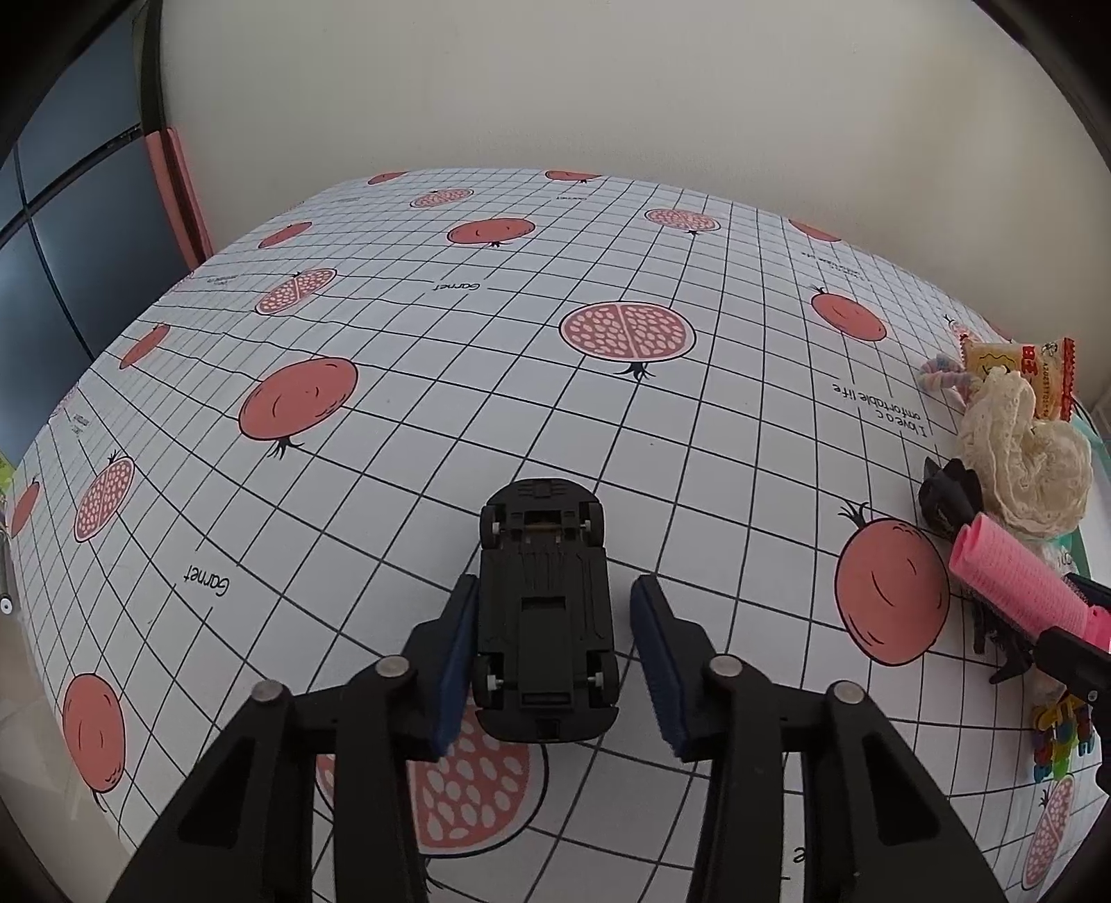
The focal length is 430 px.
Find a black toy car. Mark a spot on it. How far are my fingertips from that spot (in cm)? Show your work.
Where the fingertips would meet: pixel (552, 588), depth ≈ 13.1 cm
Black toy car: pixel (546, 681), depth ≈ 8.6 cm
Forward = object depth - fingertip depth = 8.6 - 13.1 = -4.5 cm
Right of the fingertips ≈ -0.1 cm
Down from the fingertips ≈ 1.0 cm
Total distance = sqrt(forward^2 + right^2 + down^2) = sqrt((-4.5)^2 + (-0.1)^2 + 1.0^2) = 4.6 cm
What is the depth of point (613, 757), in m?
0.09
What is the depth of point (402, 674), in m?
0.07
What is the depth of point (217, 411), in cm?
17.0
